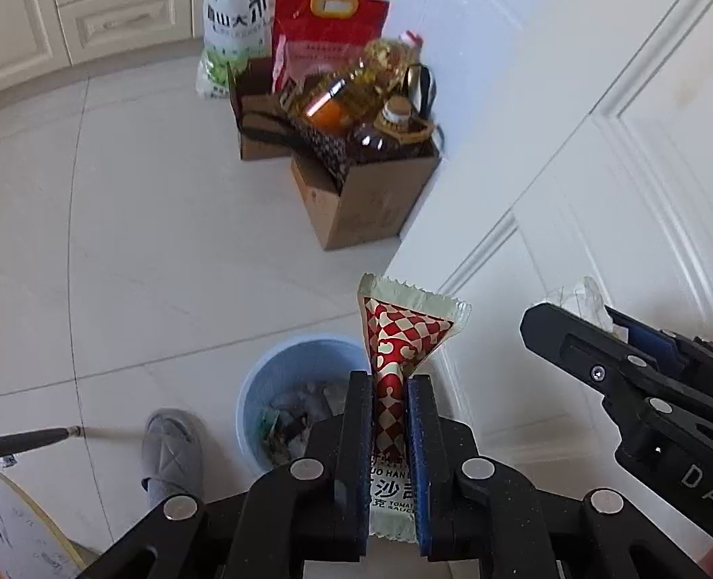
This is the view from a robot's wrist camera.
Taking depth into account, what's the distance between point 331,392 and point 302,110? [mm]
550 mm
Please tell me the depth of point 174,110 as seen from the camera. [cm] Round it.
105 cm
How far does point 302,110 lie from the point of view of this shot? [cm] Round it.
79 cm
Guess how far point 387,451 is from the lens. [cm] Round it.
11 cm
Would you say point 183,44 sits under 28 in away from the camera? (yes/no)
no
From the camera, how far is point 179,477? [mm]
615 mm
